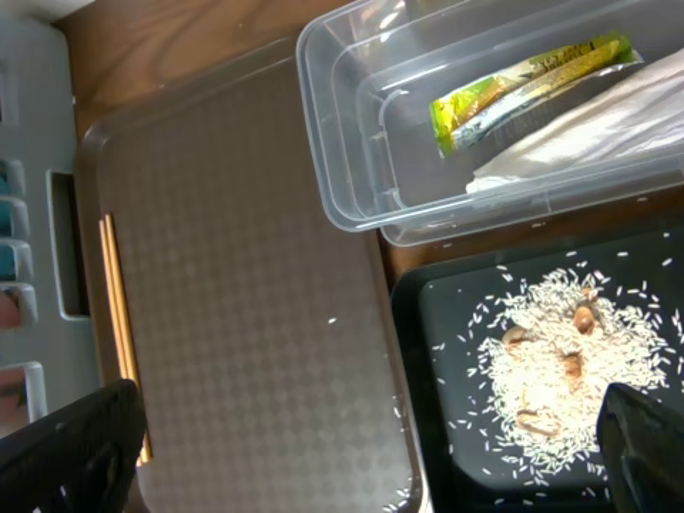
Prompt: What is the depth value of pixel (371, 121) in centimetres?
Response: 35.0

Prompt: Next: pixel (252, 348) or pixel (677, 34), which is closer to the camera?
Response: pixel (677, 34)

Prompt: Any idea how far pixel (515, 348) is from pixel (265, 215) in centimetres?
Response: 22.6

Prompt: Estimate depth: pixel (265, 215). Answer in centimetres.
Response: 39.9

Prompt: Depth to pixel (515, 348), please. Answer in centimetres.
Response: 31.6

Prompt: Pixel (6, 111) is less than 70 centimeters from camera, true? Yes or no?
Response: Yes

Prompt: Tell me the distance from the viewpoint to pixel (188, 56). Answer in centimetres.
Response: 44.1

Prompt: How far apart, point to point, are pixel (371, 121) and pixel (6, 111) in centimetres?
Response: 34.7

